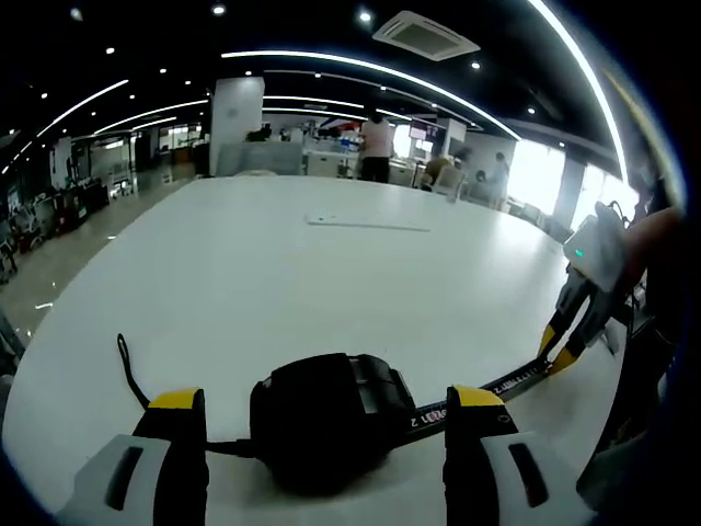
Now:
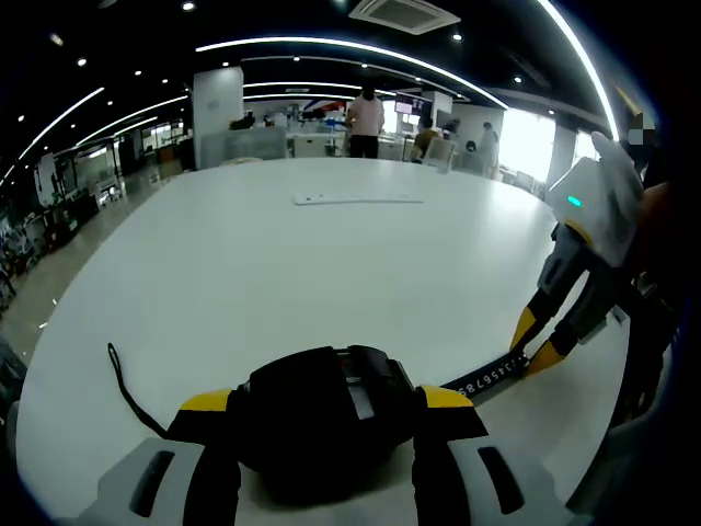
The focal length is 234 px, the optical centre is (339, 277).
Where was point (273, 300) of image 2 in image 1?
[282, 313]
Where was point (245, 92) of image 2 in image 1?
[265, 103]
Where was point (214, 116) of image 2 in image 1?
[232, 124]
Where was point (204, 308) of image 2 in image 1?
[214, 313]
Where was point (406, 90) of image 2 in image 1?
[422, 116]
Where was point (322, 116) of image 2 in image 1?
[337, 135]
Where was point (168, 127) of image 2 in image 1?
[185, 129]
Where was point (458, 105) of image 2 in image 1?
[471, 134]
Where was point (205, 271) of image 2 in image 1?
[216, 277]
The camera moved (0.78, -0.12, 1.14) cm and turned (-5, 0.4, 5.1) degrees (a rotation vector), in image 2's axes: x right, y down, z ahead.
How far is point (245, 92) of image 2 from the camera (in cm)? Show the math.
Same point in image 1: (265, 103)
Lens distortion: too large to triangulate
Depth ≈ 420.4 cm
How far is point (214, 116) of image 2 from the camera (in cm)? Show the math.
Same point in image 1: (232, 124)
Lens distortion: too large to triangulate
Depth ≈ 378.7 cm
